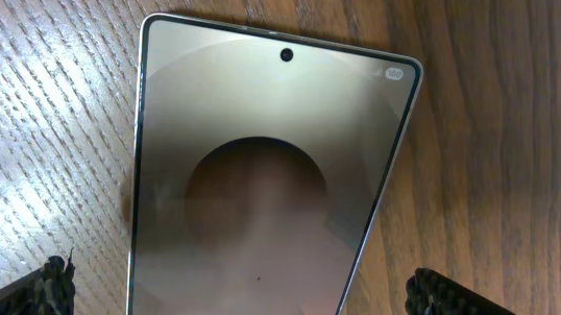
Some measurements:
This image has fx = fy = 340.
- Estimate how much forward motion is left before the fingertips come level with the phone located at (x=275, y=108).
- 0.032 meters
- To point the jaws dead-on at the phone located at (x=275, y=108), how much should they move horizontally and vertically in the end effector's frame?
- right 0.010 meters, then up 0.042 meters
